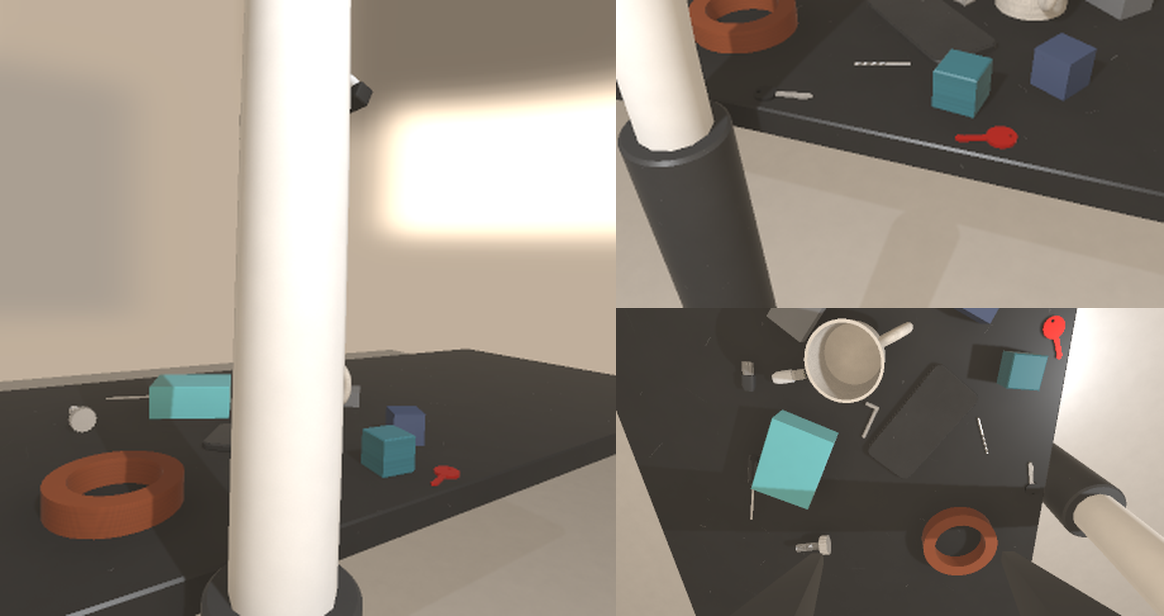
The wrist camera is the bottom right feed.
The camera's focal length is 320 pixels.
The camera is separated from the box @ x=793, y=459 by 40.4 centimeters.
Looking through the camera, the block @ x=1021, y=370 is about 36.8 centimeters away.
Looking at the point at x=1068, y=427 and the hex key @ x=871, y=417, what sits nearer the lens is the hex key @ x=871, y=417.
A straight line from the plug @ x=788, y=376 to the hex key @ x=871, y=417 would be 11.5 centimeters long.
In the depth comparison of the mug @ x=848, y=358 and the point at x=924, y=482, the closer one is the mug @ x=848, y=358.
Looking at the plug @ x=788, y=376 and the point at x=651, y=528, what sits nearer the lens is the plug @ x=788, y=376.
